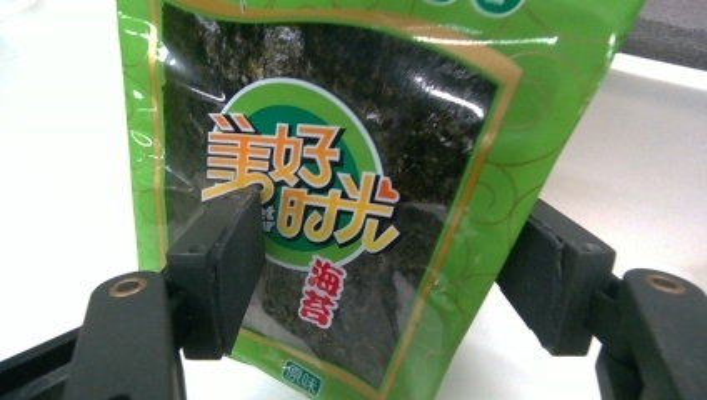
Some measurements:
At what distance from the camera does the point at <552, 197> appear? around 12.7 cm
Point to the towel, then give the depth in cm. no towel in view
Find the depth of the point at <379, 240>. around 7.5 cm
what depth is the green seaweed packet at <334, 167> at around 8.6 cm
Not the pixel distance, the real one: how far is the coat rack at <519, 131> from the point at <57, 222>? not in frame
